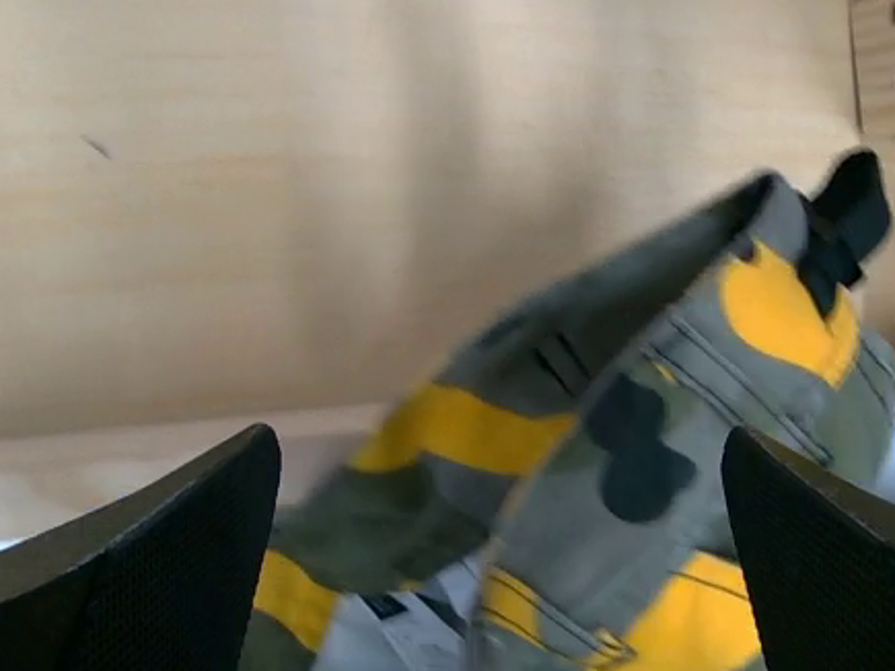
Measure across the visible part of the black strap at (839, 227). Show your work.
Physical span ~ 1.7 cm
Opposite edges: (811, 201), (868, 254)
Apparent span = sqrt((868 - 811)**2 + (254 - 201)**2) = 78 px
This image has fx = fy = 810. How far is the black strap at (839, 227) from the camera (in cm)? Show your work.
Depth = focal length * physical span / apparent span = 810 * 1.7 / 78 = 17.7 cm
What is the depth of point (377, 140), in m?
0.23
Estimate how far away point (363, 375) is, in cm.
23.6
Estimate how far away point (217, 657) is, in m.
0.12
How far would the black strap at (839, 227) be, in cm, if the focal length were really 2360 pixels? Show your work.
Depth = focal length * physical span / apparent span = 2360 * 1.7 / 78 = 51.4 cm
